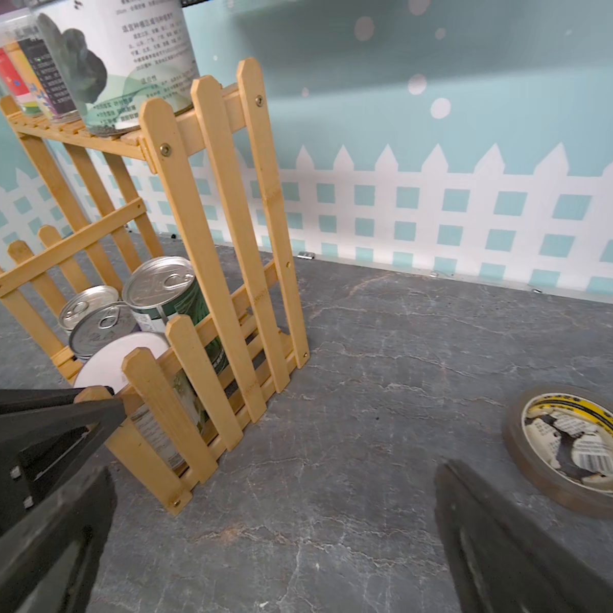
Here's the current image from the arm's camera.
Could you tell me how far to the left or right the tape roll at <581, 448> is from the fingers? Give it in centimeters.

25.7 cm to the right

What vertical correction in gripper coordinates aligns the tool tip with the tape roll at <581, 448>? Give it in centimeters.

14.6 cm down

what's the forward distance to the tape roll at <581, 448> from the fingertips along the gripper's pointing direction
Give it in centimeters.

14.4 cm

